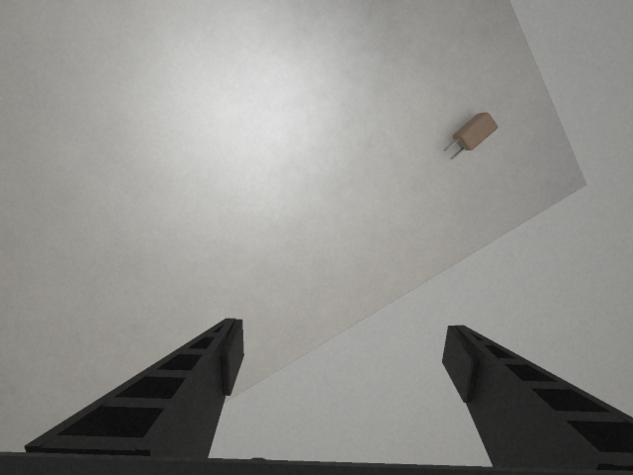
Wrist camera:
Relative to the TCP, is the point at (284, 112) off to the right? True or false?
False
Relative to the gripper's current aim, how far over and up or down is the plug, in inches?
6.2 in to the right and 2.5 in up
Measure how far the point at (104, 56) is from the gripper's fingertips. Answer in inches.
15.7 in
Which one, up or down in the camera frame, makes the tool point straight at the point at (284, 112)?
Up
